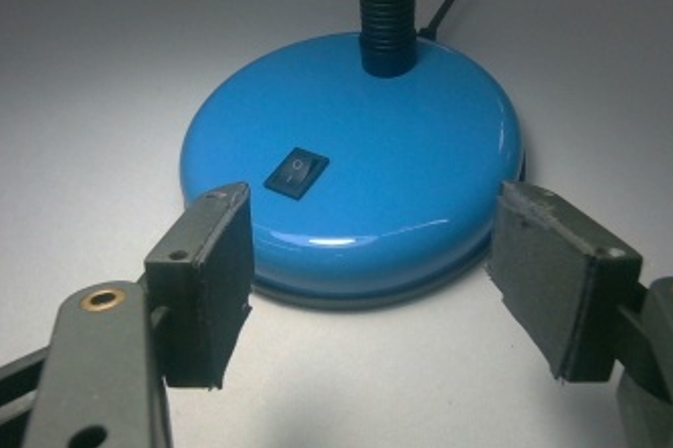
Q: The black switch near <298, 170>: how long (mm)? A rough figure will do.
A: Around 20 mm.
